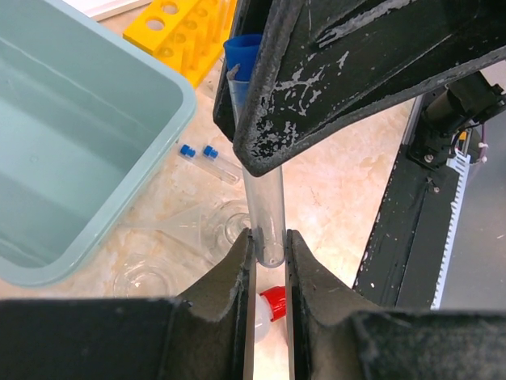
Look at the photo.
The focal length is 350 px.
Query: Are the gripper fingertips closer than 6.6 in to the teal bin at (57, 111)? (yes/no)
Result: No
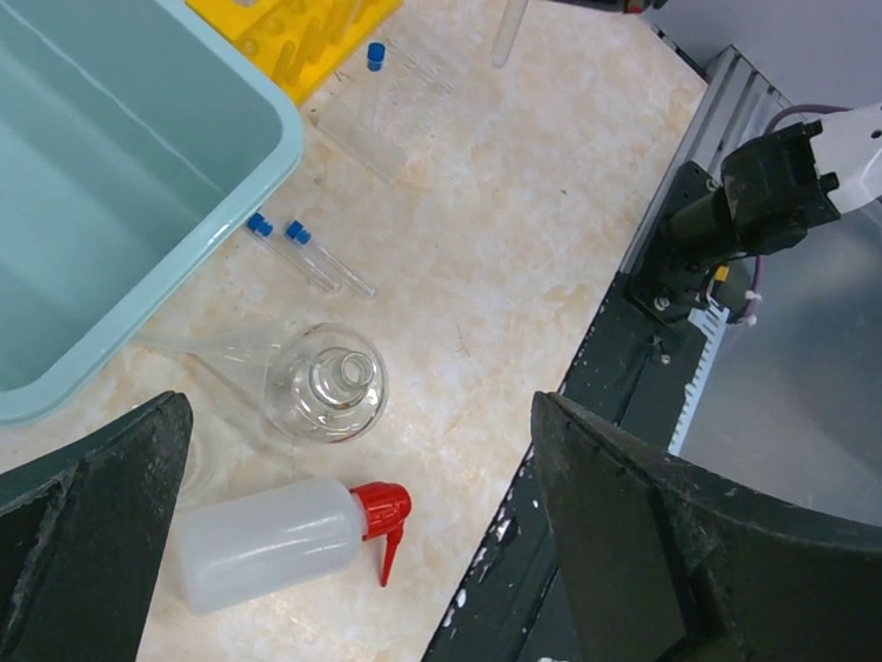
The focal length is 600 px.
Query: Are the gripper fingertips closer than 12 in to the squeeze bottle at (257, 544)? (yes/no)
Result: Yes
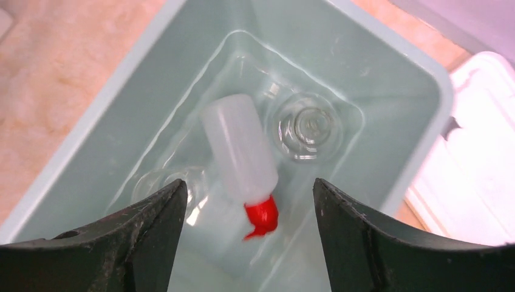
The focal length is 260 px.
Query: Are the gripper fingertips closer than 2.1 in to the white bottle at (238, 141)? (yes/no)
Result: No
